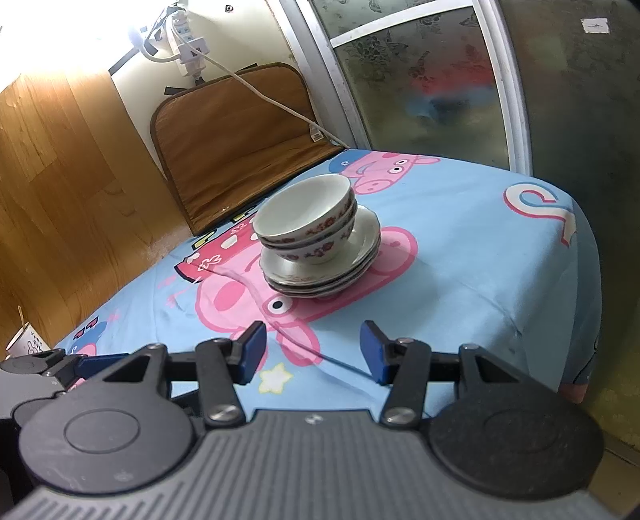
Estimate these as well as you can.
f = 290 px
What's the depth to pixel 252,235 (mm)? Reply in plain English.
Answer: Relative to the camera, pixel 252,235 sits at a depth of 428 millimetres.
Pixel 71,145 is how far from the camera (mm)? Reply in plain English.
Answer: From the viewpoint of this photo, pixel 71,145 is 429 millimetres away.
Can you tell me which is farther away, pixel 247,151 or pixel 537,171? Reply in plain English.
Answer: Of pixel 247,151 and pixel 537,171, the more remote from the camera is pixel 247,151.
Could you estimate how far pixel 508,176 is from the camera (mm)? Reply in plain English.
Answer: In this image, the depth of pixel 508,176 is roughly 304 millimetres.
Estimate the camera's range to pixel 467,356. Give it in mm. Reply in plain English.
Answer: The estimated depth of pixel 467,356 from the camera is 79 millimetres.
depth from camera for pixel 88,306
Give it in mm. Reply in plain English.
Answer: From where the picture was taken, pixel 88,306 is about 509 millimetres away.
